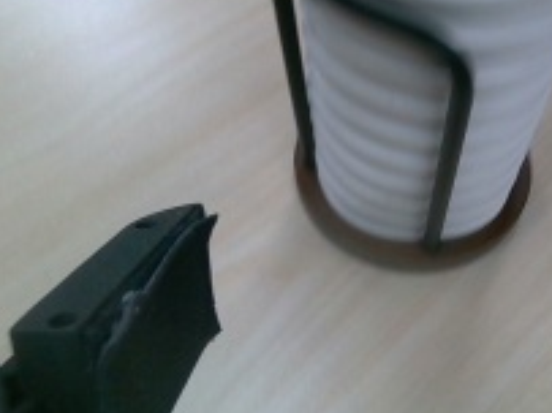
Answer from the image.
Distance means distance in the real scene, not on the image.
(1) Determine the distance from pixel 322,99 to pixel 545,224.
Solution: around 12.8 cm
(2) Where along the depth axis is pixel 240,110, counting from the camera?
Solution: around 29.9 cm
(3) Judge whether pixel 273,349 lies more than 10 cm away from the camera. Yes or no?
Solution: yes
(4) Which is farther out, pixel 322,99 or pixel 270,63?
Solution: pixel 270,63
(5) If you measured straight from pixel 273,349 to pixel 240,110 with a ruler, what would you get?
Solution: around 12.3 cm
